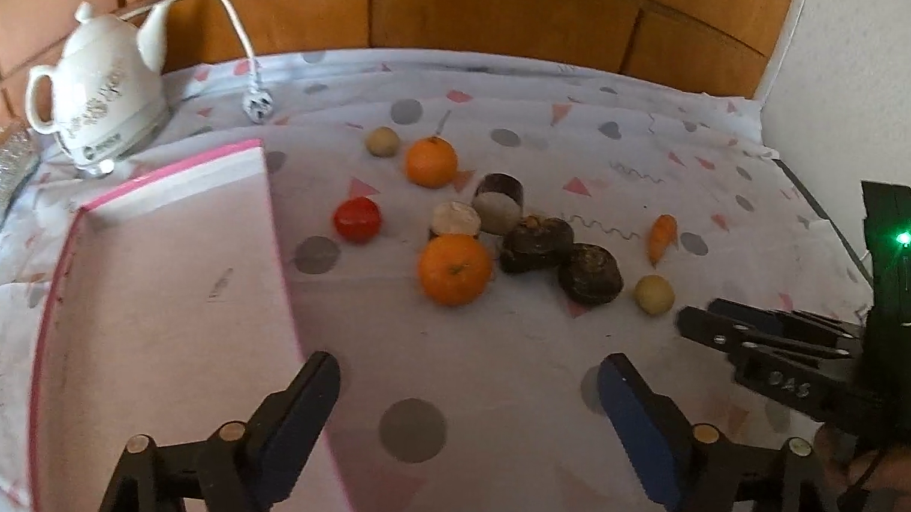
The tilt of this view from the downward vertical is 43 degrees.
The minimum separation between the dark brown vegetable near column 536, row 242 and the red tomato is 7.5 centimeters.
